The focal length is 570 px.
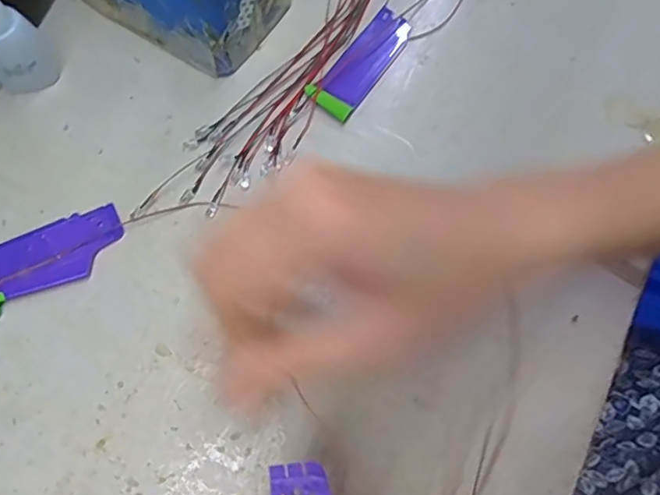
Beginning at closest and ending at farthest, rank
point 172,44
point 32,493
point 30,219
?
point 32,493 → point 30,219 → point 172,44

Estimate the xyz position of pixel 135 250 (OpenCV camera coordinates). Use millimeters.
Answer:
(-112, 2, 320)

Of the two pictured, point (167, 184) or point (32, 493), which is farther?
point (167, 184)

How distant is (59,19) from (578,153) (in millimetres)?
330

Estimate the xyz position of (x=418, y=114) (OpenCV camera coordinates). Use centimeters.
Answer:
(5.2, -7.9, 36.3)

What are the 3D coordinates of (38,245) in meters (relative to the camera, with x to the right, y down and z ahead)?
(-0.168, -0.001, 0.313)

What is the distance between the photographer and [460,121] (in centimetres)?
36.5

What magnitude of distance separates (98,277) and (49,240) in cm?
3.7

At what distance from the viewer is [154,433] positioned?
0.948ft

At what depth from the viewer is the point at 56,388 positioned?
29.2 centimetres

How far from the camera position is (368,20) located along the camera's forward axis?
14.94 inches

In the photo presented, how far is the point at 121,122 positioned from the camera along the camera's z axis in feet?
1.129

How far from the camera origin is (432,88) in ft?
1.214

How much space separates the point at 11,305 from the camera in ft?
0.988

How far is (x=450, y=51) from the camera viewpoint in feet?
1.236

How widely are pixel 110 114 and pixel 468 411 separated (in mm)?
273

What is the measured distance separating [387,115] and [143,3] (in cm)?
15.6

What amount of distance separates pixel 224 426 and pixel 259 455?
2.4 cm

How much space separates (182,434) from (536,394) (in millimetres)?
192

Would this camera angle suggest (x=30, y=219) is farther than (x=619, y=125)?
No

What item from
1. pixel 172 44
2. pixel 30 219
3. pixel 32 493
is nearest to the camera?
pixel 32 493

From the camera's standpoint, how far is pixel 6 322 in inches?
11.79

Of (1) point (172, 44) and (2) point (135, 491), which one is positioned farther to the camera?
(1) point (172, 44)
